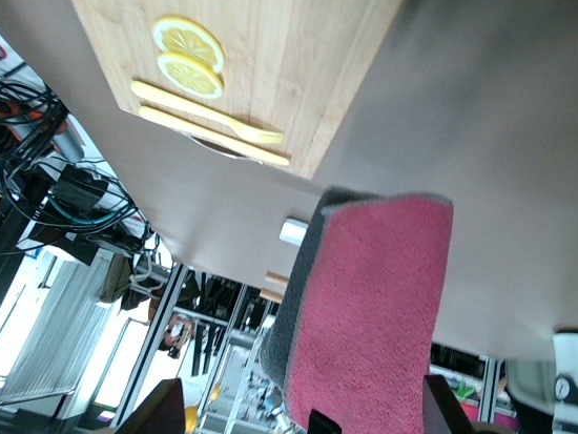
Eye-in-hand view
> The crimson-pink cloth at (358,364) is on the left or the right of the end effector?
Right!
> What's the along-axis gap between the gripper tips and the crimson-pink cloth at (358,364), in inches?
3.8 inches along the approach axis.
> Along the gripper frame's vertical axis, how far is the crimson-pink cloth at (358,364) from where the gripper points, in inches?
It's 1.4 inches down.
